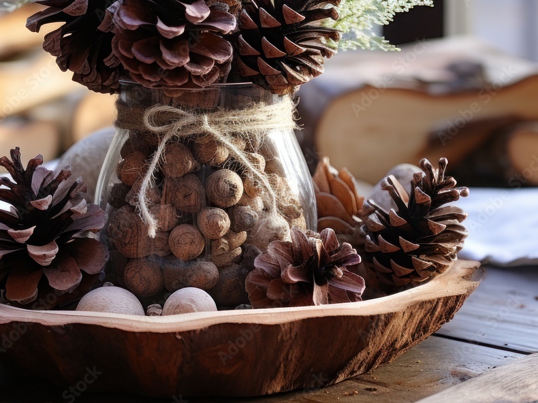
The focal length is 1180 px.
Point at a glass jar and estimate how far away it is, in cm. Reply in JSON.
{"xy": [201, 188], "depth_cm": 66.6}
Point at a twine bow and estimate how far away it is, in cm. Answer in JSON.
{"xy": [204, 126], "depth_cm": 66.7}
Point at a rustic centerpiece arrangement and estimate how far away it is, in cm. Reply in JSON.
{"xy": [205, 118], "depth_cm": 66.9}
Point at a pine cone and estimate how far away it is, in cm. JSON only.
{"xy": [175, 15], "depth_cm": 63.7}
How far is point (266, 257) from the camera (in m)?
0.648
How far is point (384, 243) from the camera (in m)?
0.687
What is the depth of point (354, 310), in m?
0.614
